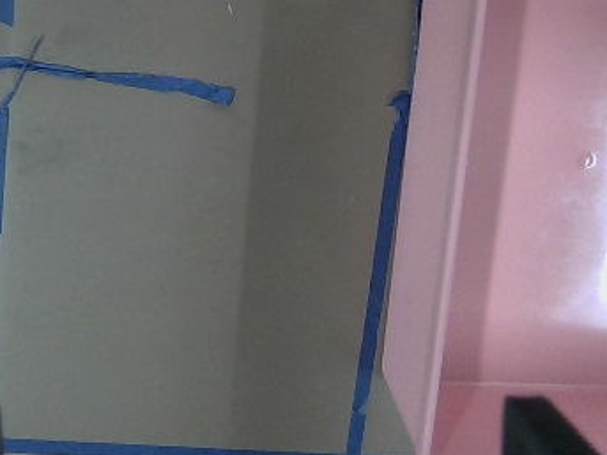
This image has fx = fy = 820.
How long is a straight line from the fingertips to the pink bin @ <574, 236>? Roughly is fine.
Answer:
42 cm
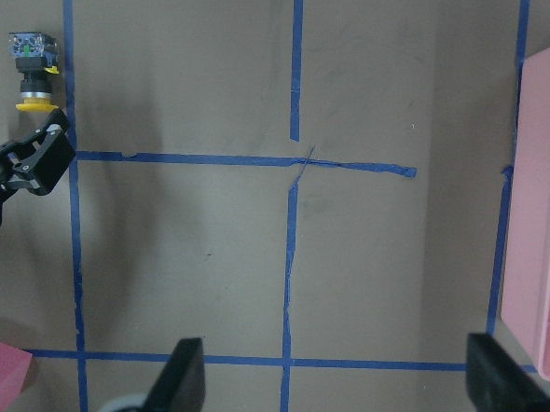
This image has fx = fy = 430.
How long is a straight line from the fingertips to the pink bin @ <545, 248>? Roughly is fine.
Answer:
32 cm
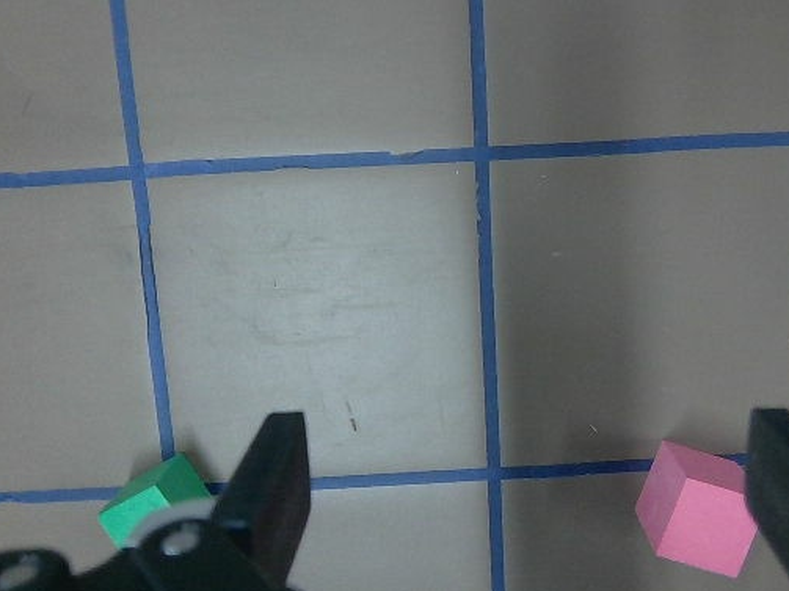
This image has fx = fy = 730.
How long is a straight line from the fingertips to the green cube @ <173, 483>? Roughly is fine.
Answer:
43 cm
